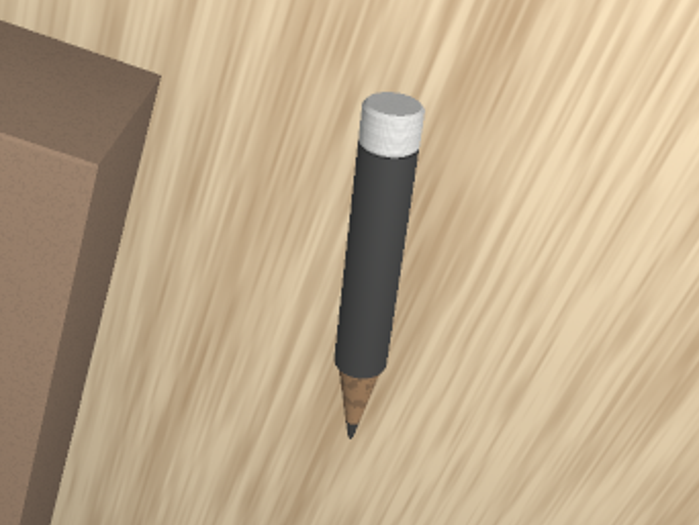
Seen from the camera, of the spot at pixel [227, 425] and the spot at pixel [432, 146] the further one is the spot at pixel [227, 425].
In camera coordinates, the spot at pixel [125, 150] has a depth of 218 millimetres.
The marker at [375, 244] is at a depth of 238 millimetres.
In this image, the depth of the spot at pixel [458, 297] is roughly 266 millimetres.
